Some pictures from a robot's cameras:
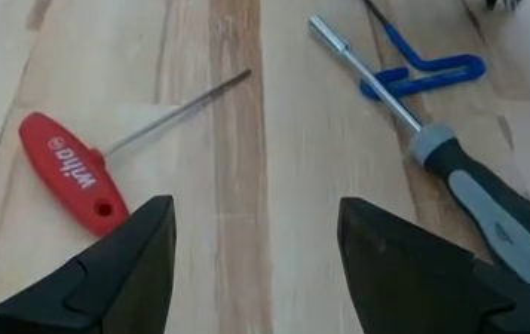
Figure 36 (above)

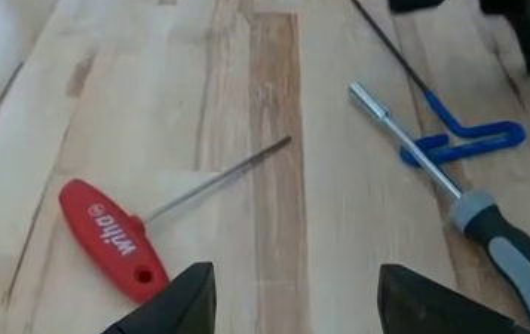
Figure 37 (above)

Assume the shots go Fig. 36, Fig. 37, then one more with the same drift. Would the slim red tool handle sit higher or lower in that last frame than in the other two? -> Lower.
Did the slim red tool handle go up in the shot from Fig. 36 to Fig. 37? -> No.
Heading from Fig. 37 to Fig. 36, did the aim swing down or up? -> Down.
